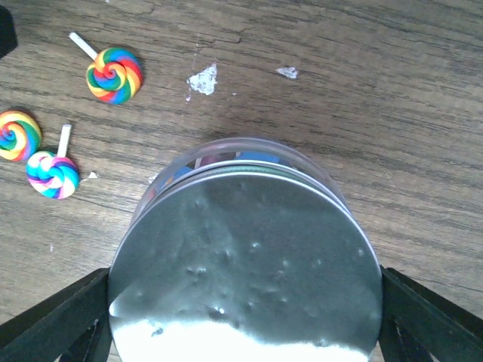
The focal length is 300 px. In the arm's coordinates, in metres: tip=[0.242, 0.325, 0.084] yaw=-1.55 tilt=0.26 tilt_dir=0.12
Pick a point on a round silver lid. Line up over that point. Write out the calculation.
Round silver lid: at (245, 265)
Spot straight below the gripper: (244, 287)
Error right in the image ≈ 0.000 m
Error up in the image ≈ 0.014 m
Image right, in the arm's axes = (cos(yaw), sin(yaw)) = (cos(-1.55), sin(-1.55)) = (0.021, -1.000)
Image up, in the arm's axes = (-sin(yaw), cos(yaw)) = (1.000, 0.021)
Move = error right × image right + error up × image up = 0.000 × (0.021, -1.000) + 0.014 × (1.000, 0.021) = (0.014, 0.000) m
New position = tip + move = (0.242, 0.325) + (0.014, 0.000) = (0.256, 0.325) m
Distance to move = √(0.014² + 0.000²) = 0.014 m
Lined up already (within 0.02 m)? 0.014 < 0.02, so yes
